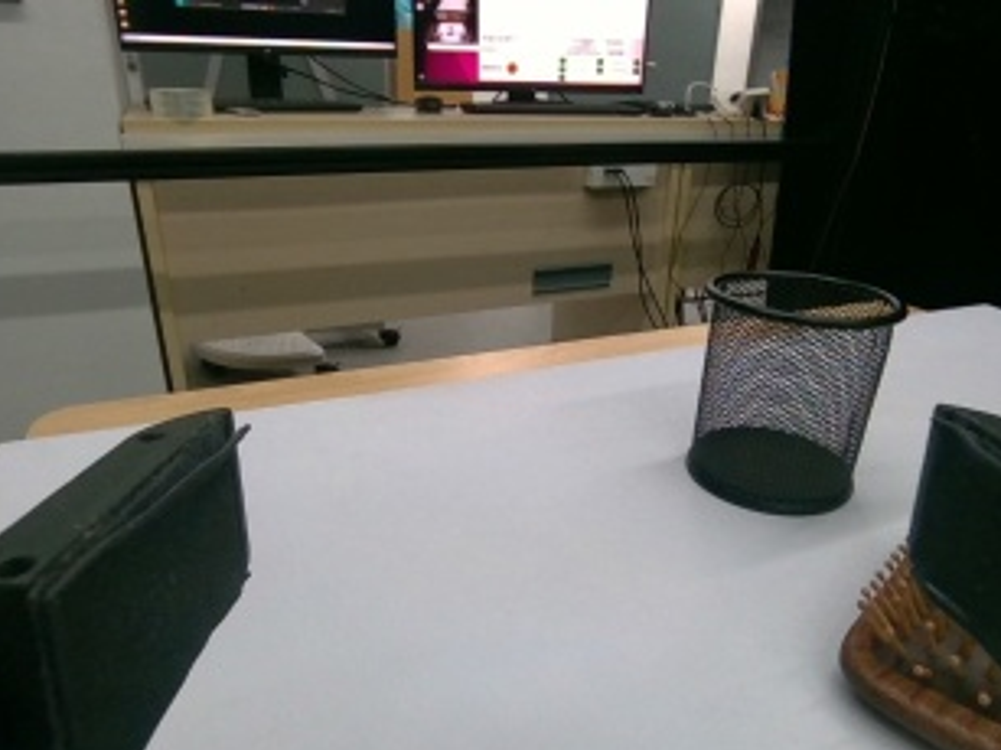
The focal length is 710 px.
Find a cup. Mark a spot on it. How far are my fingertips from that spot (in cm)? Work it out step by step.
Where the fingertips would meet: pixel (560, 438), depth ≈ 11.4 cm
Cup: pixel (800, 340), depth ≈ 30.7 cm
Ahead = object depth - fingertip depth = 30.7 - 11.4 = 19.3 cm
Right of the fingertips ≈ 12.1 cm
Down from the fingertips ≈ -3.0 cm
Straight-line distance = √(ahead² + right² + down²) = √(19.3² + 12.1² + (-3.0)²) = 23.0 cm
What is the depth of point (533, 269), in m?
1.645
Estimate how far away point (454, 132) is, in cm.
142.1
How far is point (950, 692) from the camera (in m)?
0.217
